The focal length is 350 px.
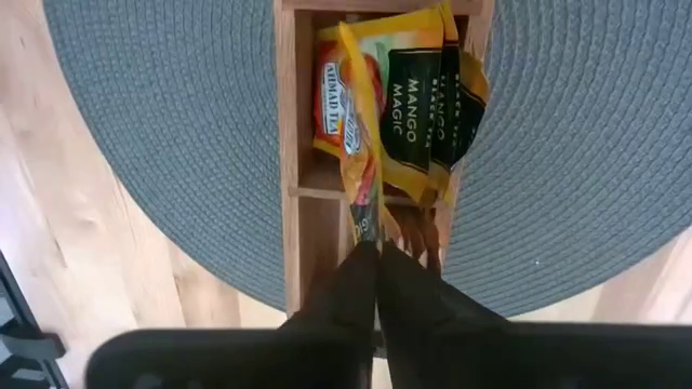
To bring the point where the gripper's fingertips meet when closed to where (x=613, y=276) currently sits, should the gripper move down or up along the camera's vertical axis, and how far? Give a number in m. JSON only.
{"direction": "down", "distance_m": 0.029}

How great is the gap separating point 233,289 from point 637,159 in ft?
0.87

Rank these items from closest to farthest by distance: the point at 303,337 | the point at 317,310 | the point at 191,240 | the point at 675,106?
the point at 303,337 → the point at 317,310 → the point at 675,106 → the point at 191,240

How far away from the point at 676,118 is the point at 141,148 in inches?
11.62

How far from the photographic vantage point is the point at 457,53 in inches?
4.52

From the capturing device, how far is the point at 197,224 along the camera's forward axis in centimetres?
24.0

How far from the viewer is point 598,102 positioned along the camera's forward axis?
17.1 centimetres

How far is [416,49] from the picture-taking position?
0.12m

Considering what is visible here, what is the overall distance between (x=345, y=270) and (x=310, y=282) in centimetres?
12.9

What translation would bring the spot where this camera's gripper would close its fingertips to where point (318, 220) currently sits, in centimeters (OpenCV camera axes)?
(-2.5, -0.5, 9.4)

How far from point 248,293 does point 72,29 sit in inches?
7.69

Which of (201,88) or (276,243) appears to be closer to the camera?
(201,88)

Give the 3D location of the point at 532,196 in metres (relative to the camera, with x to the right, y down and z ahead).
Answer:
(0.107, -0.001, 0.197)

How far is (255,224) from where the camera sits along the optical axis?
23.3cm

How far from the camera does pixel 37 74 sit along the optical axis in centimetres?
20.9

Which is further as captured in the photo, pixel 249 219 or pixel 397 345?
pixel 249 219

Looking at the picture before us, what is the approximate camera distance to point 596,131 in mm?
177

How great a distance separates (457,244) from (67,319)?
0.34 meters

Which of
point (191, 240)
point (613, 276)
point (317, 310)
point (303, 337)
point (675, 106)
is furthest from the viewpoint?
point (191, 240)

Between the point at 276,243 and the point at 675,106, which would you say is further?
the point at 276,243

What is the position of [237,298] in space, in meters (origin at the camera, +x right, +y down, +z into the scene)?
(-0.080, 0.077, 0.266)

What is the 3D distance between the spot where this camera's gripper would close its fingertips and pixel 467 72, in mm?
68

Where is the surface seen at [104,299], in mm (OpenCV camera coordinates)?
(-200, 86, 290)

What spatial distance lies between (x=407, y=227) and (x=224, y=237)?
0.15 meters

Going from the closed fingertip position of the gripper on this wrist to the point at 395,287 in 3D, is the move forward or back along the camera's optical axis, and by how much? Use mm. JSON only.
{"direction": "back", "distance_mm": 30}

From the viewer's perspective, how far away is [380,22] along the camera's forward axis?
12.1 centimetres

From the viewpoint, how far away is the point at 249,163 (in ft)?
0.70
